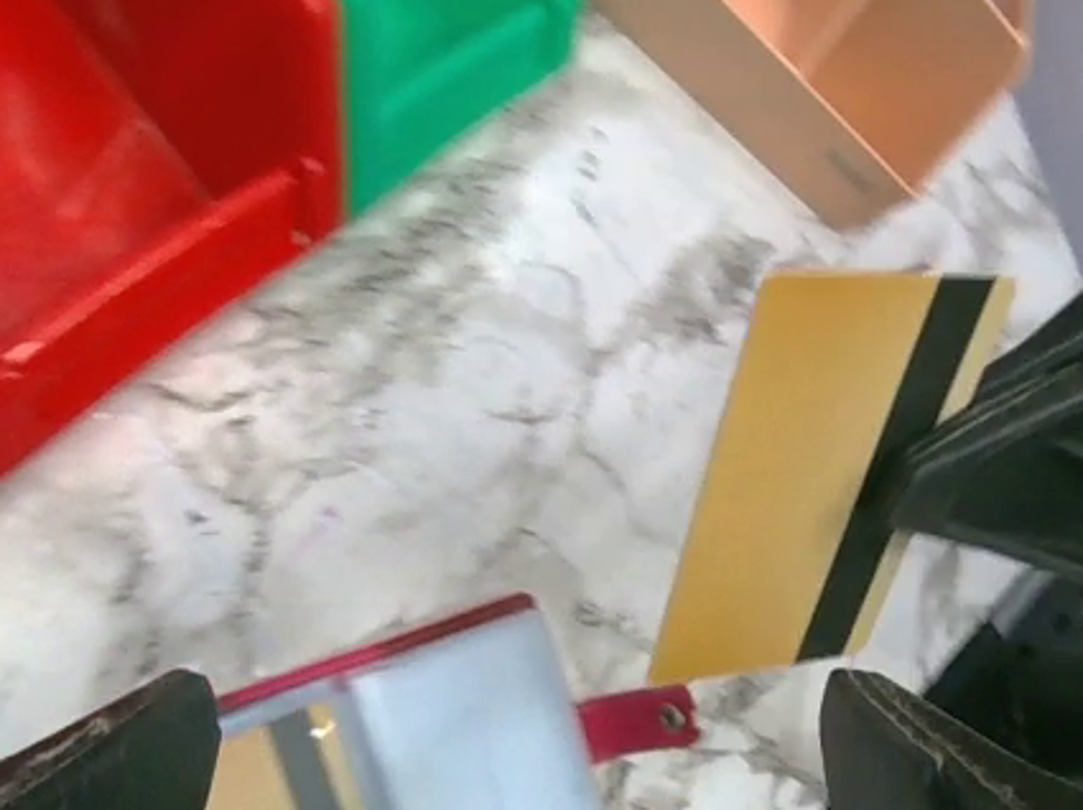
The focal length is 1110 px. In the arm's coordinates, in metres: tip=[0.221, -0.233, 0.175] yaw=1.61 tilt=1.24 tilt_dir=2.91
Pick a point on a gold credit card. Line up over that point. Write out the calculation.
Gold credit card: at (870, 345)
Where the gripper would land: (129, 772)
Gap right in the image ~ 0.058 m
Gap up in the image ~ 0.062 m
Image right, in the arm's axes = (cos(yaw), sin(yaw)) = (cos(1.61), sin(1.61)) = (-0.039, 0.999)
Image up, in the arm's axes = (-sin(yaw), cos(yaw)) = (-0.999, -0.039)
Move = gap right * image right + gap up * image up = 0.058 * (-0.039, 0.999) + 0.062 * (-0.999, -0.039) = (-0.064, 0.056) m
Goal = tip + move = (0.221, -0.233) + (-0.064, 0.056) = (0.157, -0.177) m
Distance to move = sqrt((-0.064)**2 + 0.056**2) = 0.085 m
Already lined up (within 0.02 m)? 0.085 >= 0.02, so no
